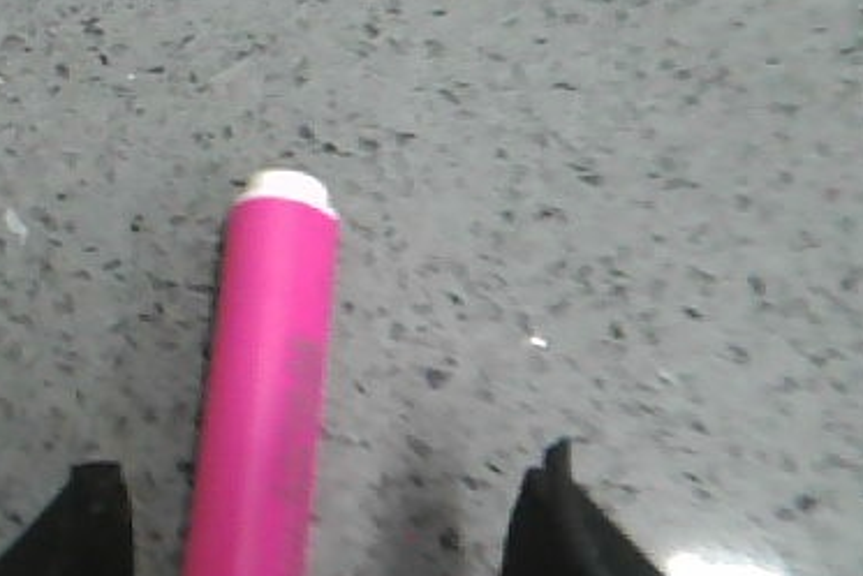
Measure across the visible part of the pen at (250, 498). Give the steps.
Real span ≈ 1.5 cm
Opposite edges: (193, 493), (310, 504)
Span in pixels = √((310 - 193)² + (504 - 493)²) = 118 px
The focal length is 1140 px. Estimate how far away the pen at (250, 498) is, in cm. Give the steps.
Depth = focal length · real span / span in pixels = 1140 · 1.5 / 118 = 14.5 cm
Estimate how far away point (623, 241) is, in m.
0.165
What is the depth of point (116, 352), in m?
0.163
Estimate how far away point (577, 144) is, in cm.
17.0
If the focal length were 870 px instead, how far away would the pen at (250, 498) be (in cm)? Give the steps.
Depth = focal length · real span / span in pixels = 870 · 1.5 / 118 = 11.1 cm
